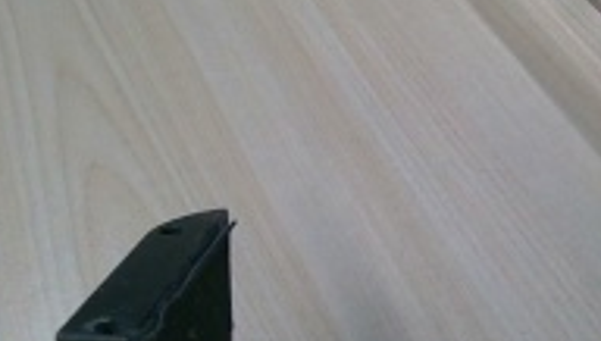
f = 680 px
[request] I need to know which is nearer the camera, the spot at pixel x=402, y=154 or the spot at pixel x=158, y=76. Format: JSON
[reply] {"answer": "spot at pixel x=402, y=154"}
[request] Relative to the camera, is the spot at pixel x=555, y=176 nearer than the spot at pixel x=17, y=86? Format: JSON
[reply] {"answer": true}
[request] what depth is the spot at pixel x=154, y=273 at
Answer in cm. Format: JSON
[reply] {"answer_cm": 8}
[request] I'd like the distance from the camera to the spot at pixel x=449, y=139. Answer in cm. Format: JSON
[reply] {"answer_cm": 18}
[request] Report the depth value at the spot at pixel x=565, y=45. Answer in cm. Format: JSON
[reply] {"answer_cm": 19}
